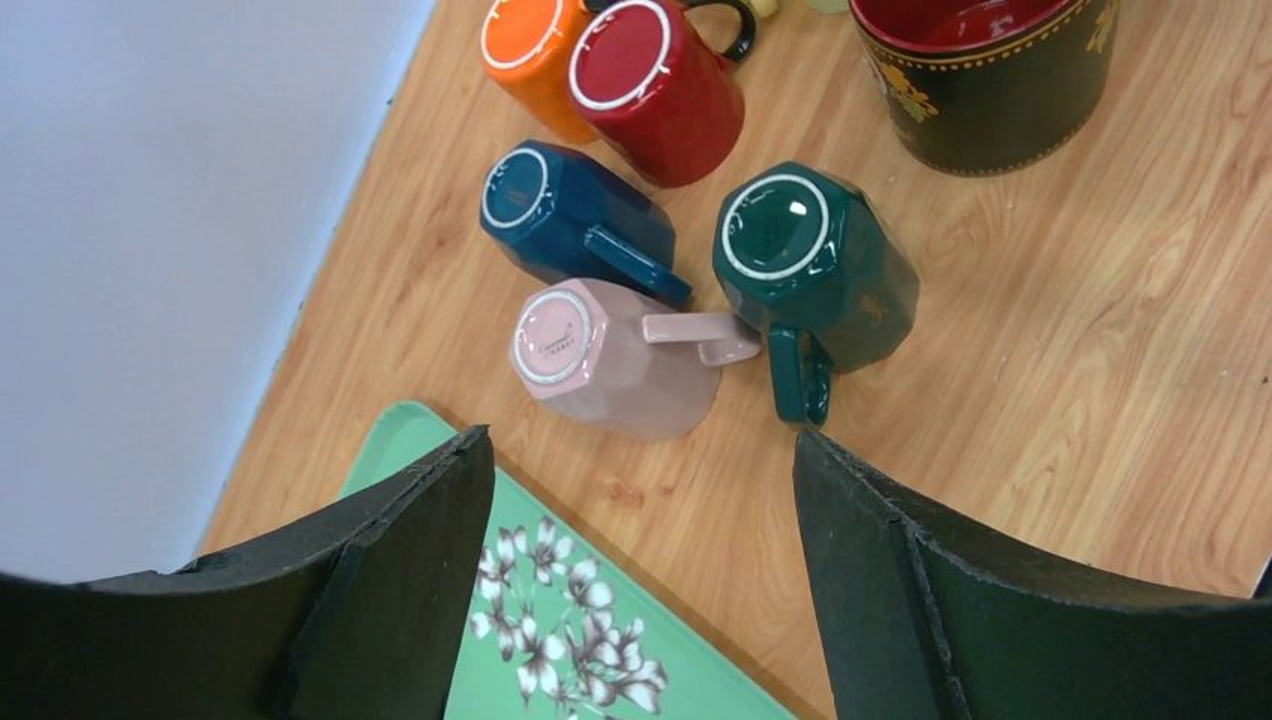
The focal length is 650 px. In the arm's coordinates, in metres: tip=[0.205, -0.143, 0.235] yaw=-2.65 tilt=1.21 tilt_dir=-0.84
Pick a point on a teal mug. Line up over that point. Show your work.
Teal mug: pixel (819, 281)
Where the gripper would land: (871, 495)
Gap right in the image: about 0.010 m (measured parallel to the ground, though from here the point appears left of the landing spot)
Gap up in the image: about 0.080 m
Image right, in the arm's axes = (cos(yaw), sin(yaw)) = (cos(-2.65), sin(-2.65)) = (-0.882, -0.472)
Image up, in the arm's axes = (-sin(yaw), cos(yaw)) = (0.472, -0.882)
Move = gap right * image right + gap up * image up = 0.010 * (-0.882, -0.472) + 0.080 * (0.472, -0.882) = (0.029, -0.075) m
Goal = tip + move = (0.205, -0.143) + (0.029, -0.075) = (0.234, -0.218) m
Distance to move = sqrt(0.029^2 + (-0.075)^2) = 0.080 m
Already lined up (within 0.02 m)? 0.080 >= 0.02, so no
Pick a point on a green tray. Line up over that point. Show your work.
Green tray: pixel (576, 644)
Where the gripper would land: (871, 495)
Gap right in the image: about -0.183 m
Gap up in the image: about -0.087 m
Image right, in the arm's axes = (cos(yaw), sin(yaw)) = (cos(-2.65), sin(-2.65)) = (-0.882, -0.472)
Image up, in the arm's axes = (-sin(yaw), cos(yaw)) = (0.472, -0.882)
Move = gap right * image right + gap up * image up = -0.183 * (-0.882, -0.472) + (-0.087) * (0.472, -0.882) = (0.120, 0.163) m
Goal = tip + move = (0.205, -0.143) + (0.120, 0.163) = (0.325, 0.020) m
Distance to move = sqrt(0.120^2 + 0.163^2) = 0.202 m
Already lined up (within 0.02 m)? 0.202 >= 0.02, so no
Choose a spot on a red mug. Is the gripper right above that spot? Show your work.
Red mug: pixel (656, 93)
Where the gripper would land: (871, 495)
Gap right in the image: about -0.080 m
Gap up in the image: about 0.217 m
Image right, in the arm's axes = (cos(yaw), sin(yaw)) = (cos(-2.65), sin(-2.65)) = (-0.882, -0.472)
Image up, in the arm's axes = (-sin(yaw), cos(yaw)) = (0.472, -0.882)
Move = gap right * image right + gap up * image up = -0.080 * (-0.882, -0.472) + 0.217 * (0.472, -0.882) = (0.173, -0.154) m
Goal = tip + move = (0.205, -0.143) + (0.173, -0.154) = (0.378, -0.297) m
Distance to move = sqrt(0.173^2 + (-0.154)^2) = 0.232 m
Lined up (within 0.02 m)? 0.232 >= 0.02, so no
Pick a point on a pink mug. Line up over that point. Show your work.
Pink mug: pixel (615, 359)
Where the gripper would land: (871, 495)
Gap right in the image: about -0.093 m
Gap up in the image: about 0.062 m
Image right, in the arm's axes = (cos(yaw), sin(yaw)) = (cos(-2.65), sin(-2.65)) = (-0.882, -0.472)
Image up, in the arm's axes = (-sin(yaw), cos(yaw)) = (0.472, -0.882)
Move = gap right * image right + gap up * image up = -0.093 * (-0.882, -0.472) + 0.062 * (0.472, -0.882) = (0.111, -0.011) m
Goal = tip + move = (0.205, -0.143) + (0.111, -0.011) = (0.316, -0.154) m
Distance to move = sqrt(0.111^2 + (-0.011)^2) = 0.112 m
Already lined up (within 0.02 m)? 0.112 >= 0.02, so no
